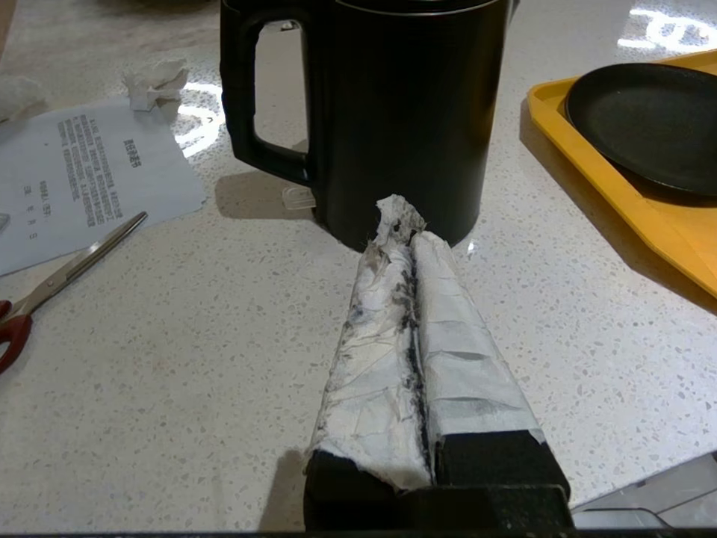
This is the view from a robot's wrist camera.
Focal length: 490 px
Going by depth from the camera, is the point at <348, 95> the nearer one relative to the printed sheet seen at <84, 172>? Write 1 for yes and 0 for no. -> 1
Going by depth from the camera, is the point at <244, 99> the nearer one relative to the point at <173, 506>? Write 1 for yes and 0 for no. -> 0
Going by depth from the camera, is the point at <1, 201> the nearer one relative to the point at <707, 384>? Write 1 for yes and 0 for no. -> 0
